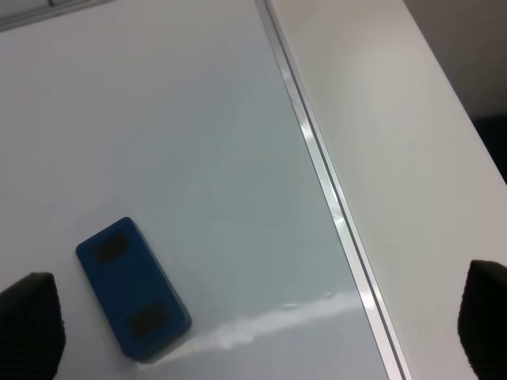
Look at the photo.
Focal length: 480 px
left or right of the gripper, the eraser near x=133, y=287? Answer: left
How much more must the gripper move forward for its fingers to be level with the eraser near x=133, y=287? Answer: 23.7cm
